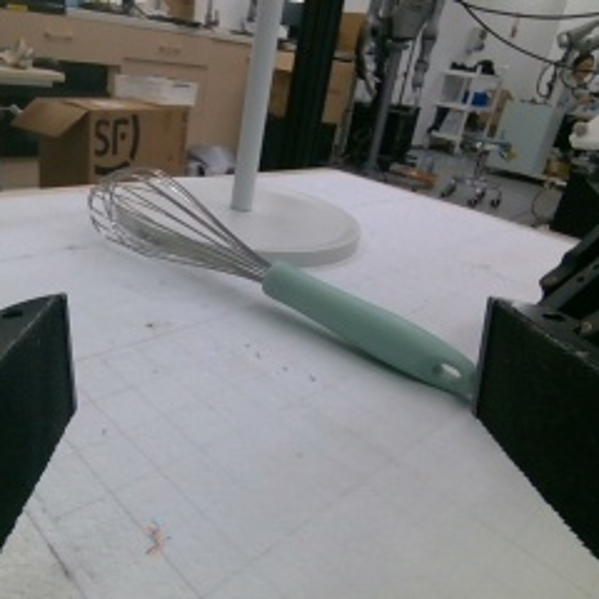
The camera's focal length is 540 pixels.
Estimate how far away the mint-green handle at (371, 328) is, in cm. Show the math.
True size ≈ 2.2 cm
Edges: (362, 347), (382, 310)
Apparent size = sqrt((382 - 362)^2 + (347 - 310)^2) = 42 px
Distance = focal length * true size / apparent size = 540 * 2.2 / 42 = 28.3 cm
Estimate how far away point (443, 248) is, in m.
0.491
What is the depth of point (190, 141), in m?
3.050
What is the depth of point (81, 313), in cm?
29.3
